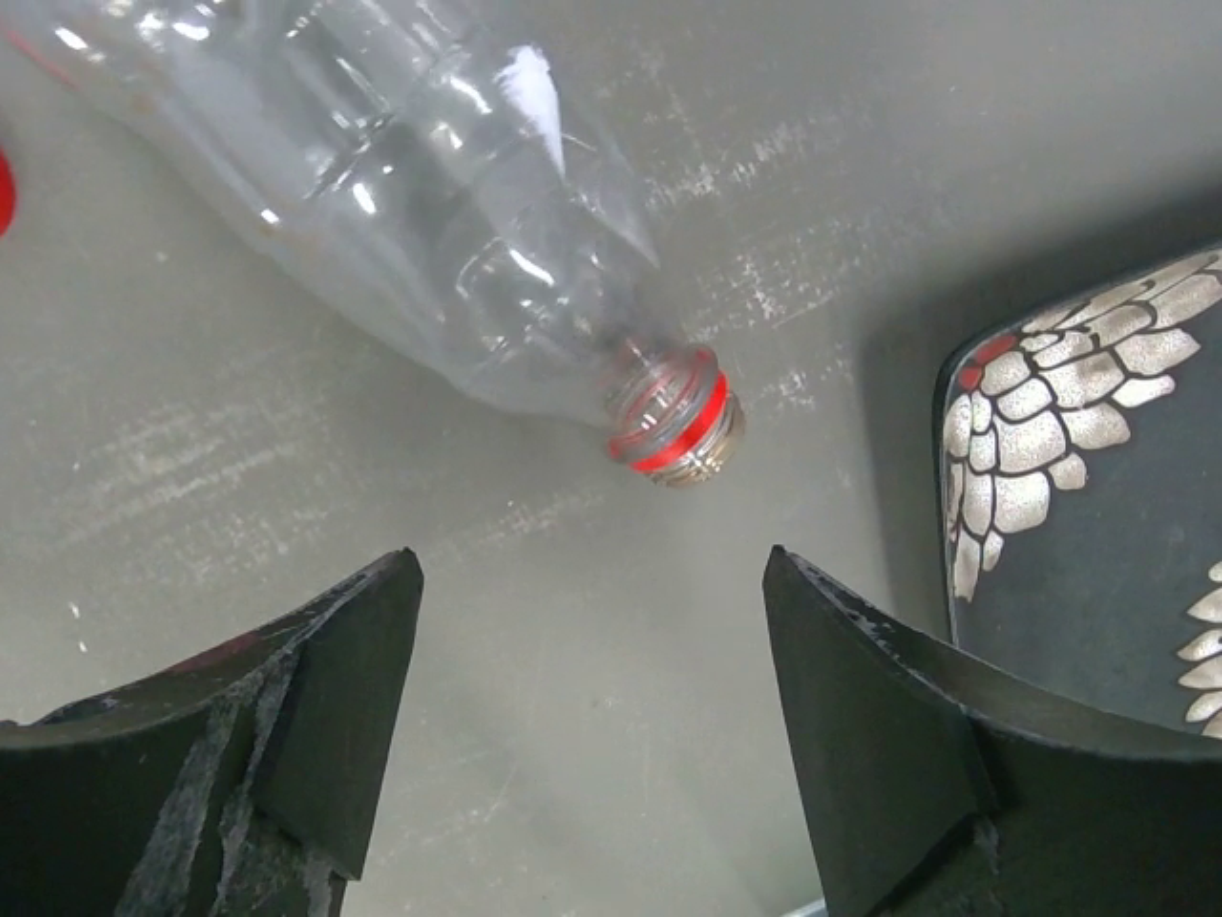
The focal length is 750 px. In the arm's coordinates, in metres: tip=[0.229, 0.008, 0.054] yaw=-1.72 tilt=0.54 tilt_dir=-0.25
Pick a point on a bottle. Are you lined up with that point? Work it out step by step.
Bottle: at (401, 151)
Where the gripper would land: (583, 484)
Offset right in the picture ≈ -0.038 m
Offset up in the picture ≈ 0.078 m
Picture right, in the arm's axes = (cos(yaw), sin(yaw)) = (cos(-1.72), sin(-1.72)) = (-0.149, -0.989)
Picture up, in the arm's axes = (-sin(yaw), cos(yaw)) = (0.989, -0.149)
Move = offset right · picture right + offset up · picture up = -0.038 · (-0.149, -0.989) + 0.078 · (0.989, -0.149) = (0.083, 0.026) m
Goal = tip + move = (0.229, 0.008) + (0.083, 0.026) = (0.312, 0.034) m
Distance to move = √(0.083² + 0.026²) = 0.087 m
Lined up (within 0.02 m)? 0.087 ≥ 0.02, so no
